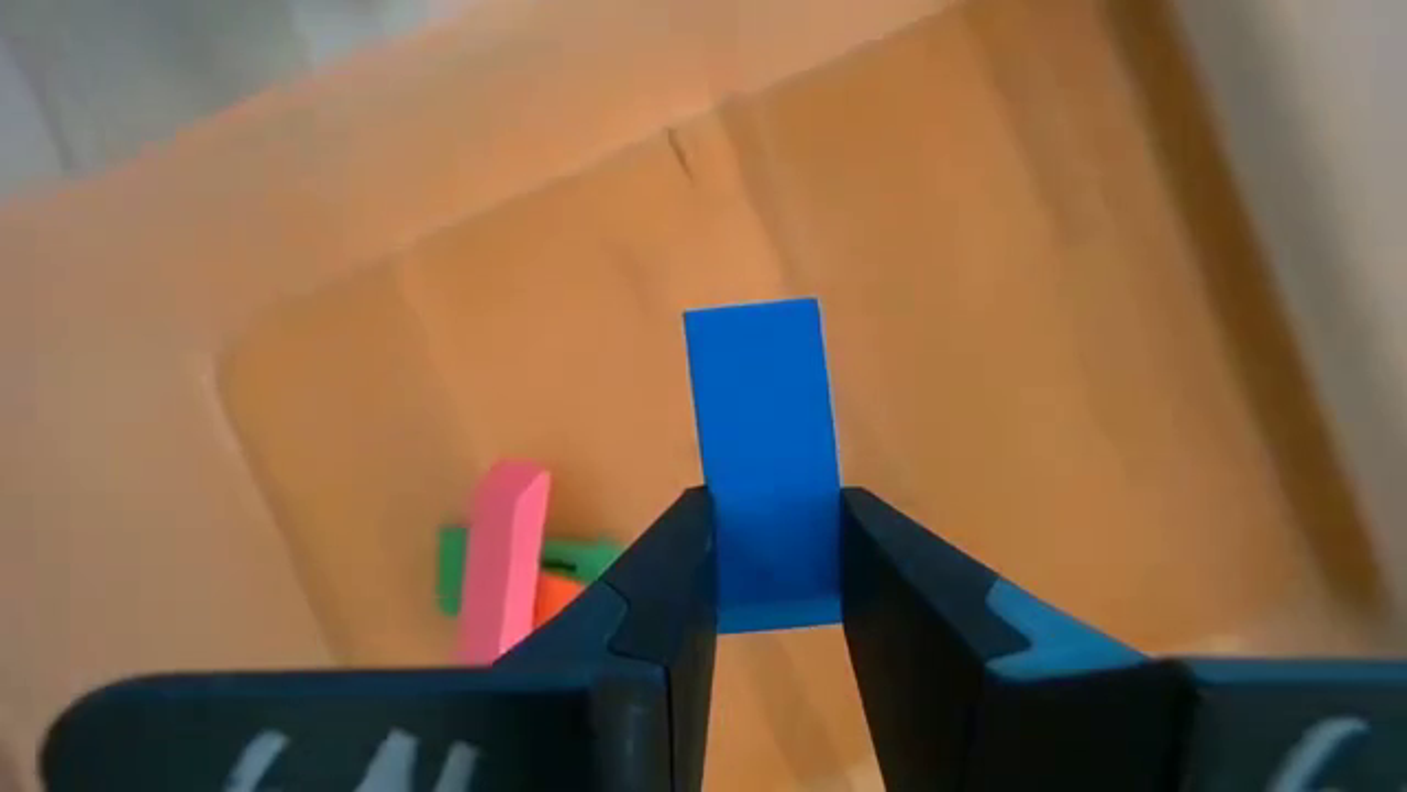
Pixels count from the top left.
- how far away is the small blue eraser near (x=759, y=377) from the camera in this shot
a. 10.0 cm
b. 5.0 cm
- a
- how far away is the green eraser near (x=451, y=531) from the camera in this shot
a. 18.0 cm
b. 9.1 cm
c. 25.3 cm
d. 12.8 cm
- a
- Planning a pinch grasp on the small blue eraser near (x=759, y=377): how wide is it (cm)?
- 1.9 cm.
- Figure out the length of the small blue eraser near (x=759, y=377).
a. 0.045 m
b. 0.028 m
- a
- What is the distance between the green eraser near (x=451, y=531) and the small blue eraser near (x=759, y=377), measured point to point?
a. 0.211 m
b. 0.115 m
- b
